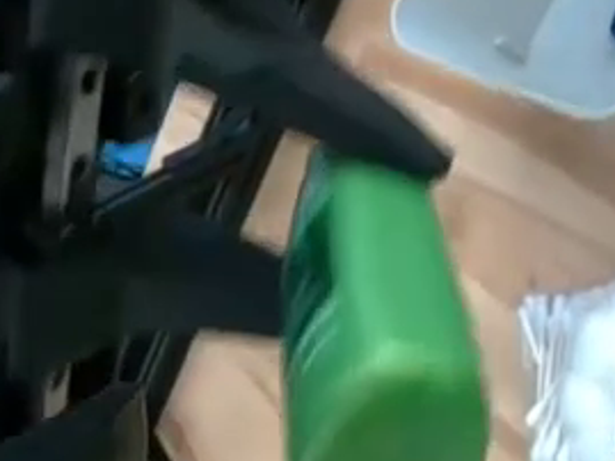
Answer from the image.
Distance of the bottle at <380, 382> from the lens in millimeters? Number only. -> 86
How much more remote from the camera is the point at <405, 231> than the point at <433, 373> in millimeters? Number only. -> 26
Given the point at <67, 359> and the point at <428, 144>, return the one closer to the camera. -> point at <428, 144>
Let me know the depth of the point at <138, 446>. I need it in millimeters. Number only. -> 103
how far away is the point at <520, 103> from the bottle at <380, 382>
I need it in millimeters. Number only. -> 299
